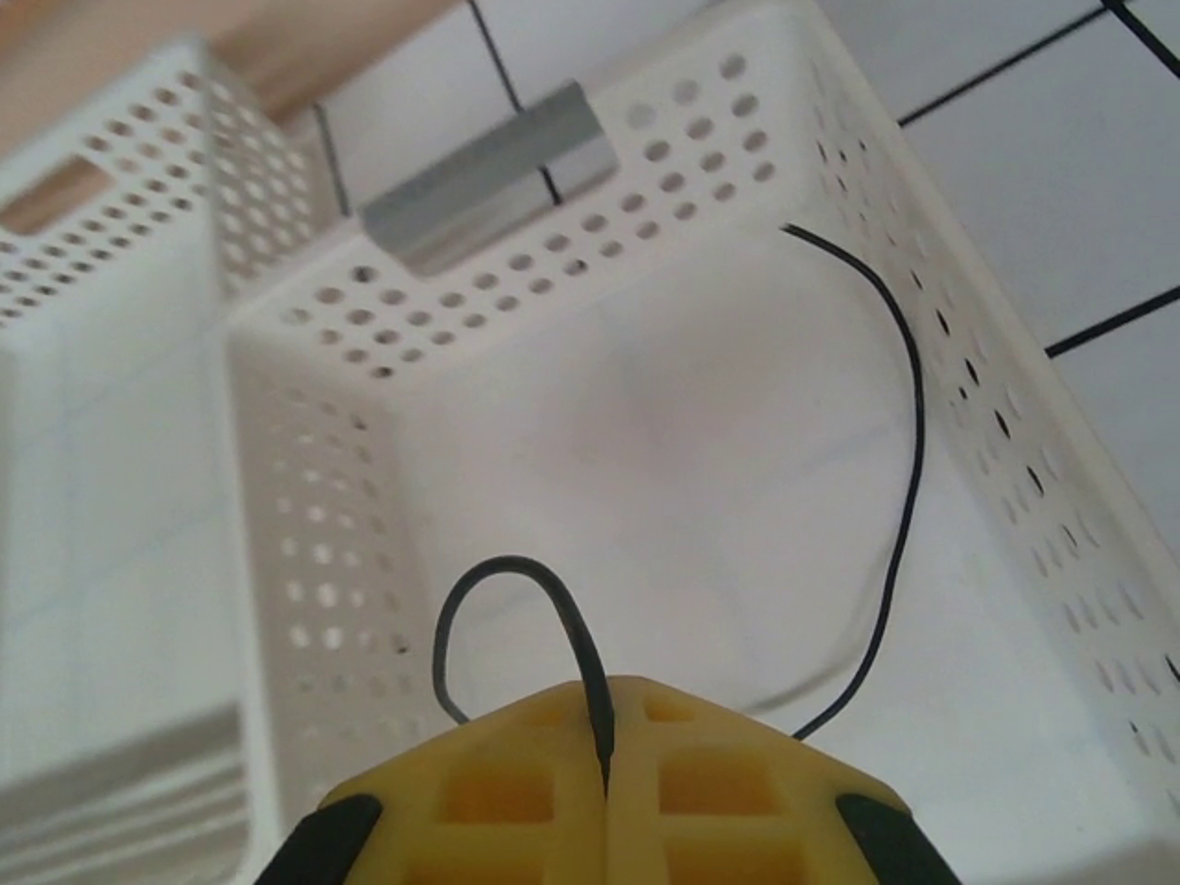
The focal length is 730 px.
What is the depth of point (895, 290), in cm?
21.9
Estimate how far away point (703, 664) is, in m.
0.232
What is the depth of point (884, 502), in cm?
22.4
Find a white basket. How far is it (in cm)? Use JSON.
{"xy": [649, 395], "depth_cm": 26.3}
